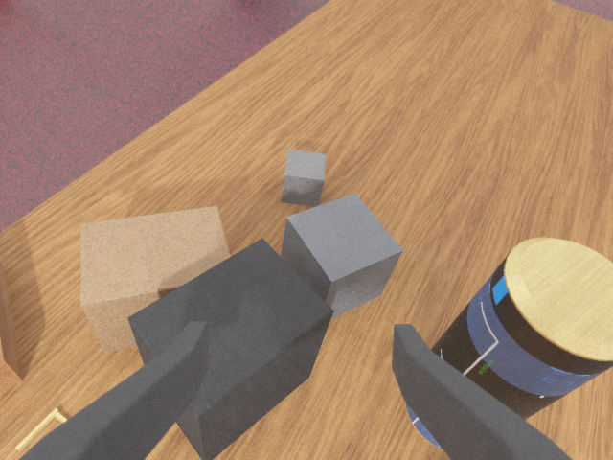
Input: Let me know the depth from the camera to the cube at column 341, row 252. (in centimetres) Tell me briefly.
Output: Roughly 26.4 cm.
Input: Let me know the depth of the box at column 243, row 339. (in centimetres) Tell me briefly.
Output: Roughly 19.0 cm.
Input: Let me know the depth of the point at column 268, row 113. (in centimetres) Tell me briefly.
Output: Roughly 42.5 cm.
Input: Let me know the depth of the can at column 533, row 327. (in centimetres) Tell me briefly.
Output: Roughly 15.7 cm.
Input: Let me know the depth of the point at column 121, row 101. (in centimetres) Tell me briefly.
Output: Roughly 171.3 cm.
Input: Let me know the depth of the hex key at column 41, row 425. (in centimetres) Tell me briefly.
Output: Roughly 22.9 cm.
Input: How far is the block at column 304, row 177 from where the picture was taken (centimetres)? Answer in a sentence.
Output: The camera is 33.3 cm from the block at column 304, row 177.
